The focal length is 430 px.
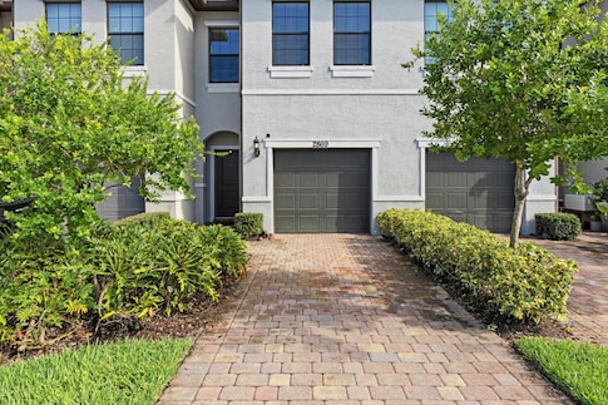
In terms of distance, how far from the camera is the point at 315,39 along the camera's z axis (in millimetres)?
11798

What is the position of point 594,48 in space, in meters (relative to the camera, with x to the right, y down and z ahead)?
(3.24, -1.72, 4.65)

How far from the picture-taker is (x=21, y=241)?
4.59 meters

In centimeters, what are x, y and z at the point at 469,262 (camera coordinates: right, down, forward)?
(222, 80, 576)

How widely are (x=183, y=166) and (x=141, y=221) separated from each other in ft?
18.2

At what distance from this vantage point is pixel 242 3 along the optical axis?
1173cm

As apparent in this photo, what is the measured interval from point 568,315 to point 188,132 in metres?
5.16

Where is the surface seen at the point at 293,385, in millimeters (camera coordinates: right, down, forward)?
(-83, 1515, 3632)

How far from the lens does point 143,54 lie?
39.2 feet

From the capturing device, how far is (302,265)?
8.35 metres

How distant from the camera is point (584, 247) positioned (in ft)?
33.7

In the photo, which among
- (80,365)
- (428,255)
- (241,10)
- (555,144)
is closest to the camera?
(80,365)

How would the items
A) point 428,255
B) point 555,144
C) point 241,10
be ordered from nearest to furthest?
point 555,144
point 428,255
point 241,10

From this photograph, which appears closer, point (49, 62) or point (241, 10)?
point (49, 62)

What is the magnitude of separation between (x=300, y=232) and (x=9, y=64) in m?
8.75

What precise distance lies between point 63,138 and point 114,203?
8.79 meters

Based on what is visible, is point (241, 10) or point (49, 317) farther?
point (241, 10)

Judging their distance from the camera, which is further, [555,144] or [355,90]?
[355,90]

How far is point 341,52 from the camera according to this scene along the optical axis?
39.3 ft

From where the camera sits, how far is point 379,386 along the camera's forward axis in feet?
11.8

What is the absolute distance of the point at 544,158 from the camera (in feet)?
15.5

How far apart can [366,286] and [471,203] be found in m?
6.85

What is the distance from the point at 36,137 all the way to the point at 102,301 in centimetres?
183
